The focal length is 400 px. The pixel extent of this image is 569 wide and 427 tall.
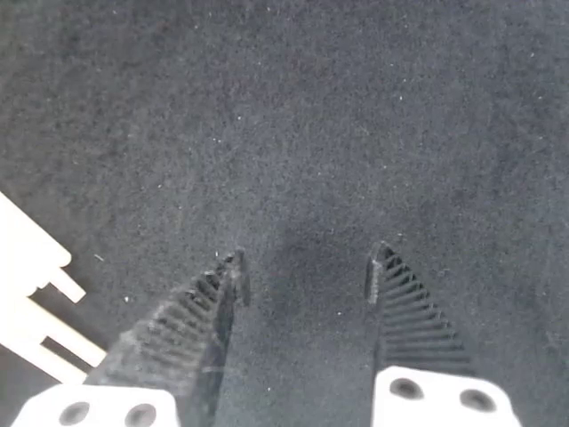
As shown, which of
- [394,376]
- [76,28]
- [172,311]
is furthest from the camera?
[76,28]

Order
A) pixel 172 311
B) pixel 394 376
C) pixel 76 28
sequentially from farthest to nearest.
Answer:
pixel 76 28 > pixel 172 311 > pixel 394 376

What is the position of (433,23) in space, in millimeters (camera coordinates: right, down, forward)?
(54, -65, 143)

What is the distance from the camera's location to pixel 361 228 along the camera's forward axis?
0.15 metres

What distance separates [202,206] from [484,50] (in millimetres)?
115

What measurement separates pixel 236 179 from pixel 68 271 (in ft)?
0.22

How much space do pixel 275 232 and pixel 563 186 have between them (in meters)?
0.11

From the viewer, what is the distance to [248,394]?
15.3cm

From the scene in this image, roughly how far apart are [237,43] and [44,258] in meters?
0.10

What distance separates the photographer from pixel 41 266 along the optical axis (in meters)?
0.14

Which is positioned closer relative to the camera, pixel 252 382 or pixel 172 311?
pixel 172 311

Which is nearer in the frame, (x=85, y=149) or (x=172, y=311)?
(x=172, y=311)

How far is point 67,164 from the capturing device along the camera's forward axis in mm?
140

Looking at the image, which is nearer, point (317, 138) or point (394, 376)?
point (394, 376)

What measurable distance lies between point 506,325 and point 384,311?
0.09 metres

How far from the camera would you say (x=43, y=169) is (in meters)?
0.14

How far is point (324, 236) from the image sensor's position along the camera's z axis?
0.15 meters

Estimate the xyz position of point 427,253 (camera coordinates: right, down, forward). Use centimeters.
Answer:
(5.5, 1.7, 15.2)

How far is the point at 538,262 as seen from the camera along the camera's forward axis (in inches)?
6.11

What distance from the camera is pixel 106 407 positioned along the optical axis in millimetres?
72

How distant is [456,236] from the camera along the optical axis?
0.499 ft

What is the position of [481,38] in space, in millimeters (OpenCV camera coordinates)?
(72, -60, 145)

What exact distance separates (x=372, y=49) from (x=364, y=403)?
0.13 m
